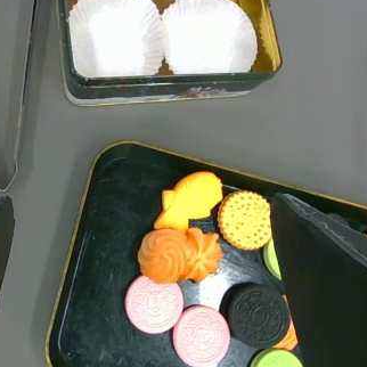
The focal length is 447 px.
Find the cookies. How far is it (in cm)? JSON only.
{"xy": [243, 219], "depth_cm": 36.2}
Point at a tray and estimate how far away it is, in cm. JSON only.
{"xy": [98, 251], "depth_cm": 34.3}
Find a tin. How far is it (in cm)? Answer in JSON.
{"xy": [161, 88], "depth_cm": 35.2}
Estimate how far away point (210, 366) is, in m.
0.340
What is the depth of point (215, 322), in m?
0.342
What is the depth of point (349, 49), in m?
0.442
